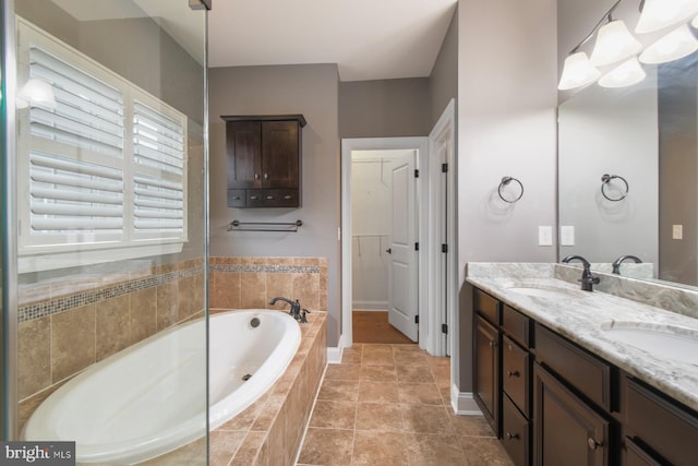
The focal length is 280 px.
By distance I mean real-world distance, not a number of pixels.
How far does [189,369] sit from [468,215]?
1737 mm

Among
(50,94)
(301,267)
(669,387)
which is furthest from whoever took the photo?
(301,267)

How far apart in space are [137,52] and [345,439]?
238 centimetres

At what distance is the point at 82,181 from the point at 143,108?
20.5 inches

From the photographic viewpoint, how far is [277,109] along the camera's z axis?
2.54 metres

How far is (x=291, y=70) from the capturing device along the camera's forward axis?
254cm

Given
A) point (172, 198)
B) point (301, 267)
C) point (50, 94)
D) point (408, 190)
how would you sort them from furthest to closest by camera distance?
point (408, 190)
point (301, 267)
point (172, 198)
point (50, 94)

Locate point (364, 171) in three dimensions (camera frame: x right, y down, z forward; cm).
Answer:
(23, -89, 410)

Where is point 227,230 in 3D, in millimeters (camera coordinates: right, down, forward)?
(-1107, -20, 2572)

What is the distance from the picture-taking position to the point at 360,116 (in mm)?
2840

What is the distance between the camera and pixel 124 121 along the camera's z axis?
1353mm

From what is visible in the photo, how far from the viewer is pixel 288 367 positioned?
154 cm

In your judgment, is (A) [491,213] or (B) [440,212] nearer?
(A) [491,213]

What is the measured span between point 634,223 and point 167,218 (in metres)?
2.33

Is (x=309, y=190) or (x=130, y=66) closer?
(x=130, y=66)

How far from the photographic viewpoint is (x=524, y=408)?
4.02 feet

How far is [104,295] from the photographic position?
1313 mm

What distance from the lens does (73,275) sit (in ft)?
3.90

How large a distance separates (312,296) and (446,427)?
4.47ft

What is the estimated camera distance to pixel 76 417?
1075 millimetres

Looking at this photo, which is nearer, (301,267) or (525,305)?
(525,305)

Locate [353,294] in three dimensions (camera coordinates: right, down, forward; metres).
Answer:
(0.07, 0.90, 4.18)

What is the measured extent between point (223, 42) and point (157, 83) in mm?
1018
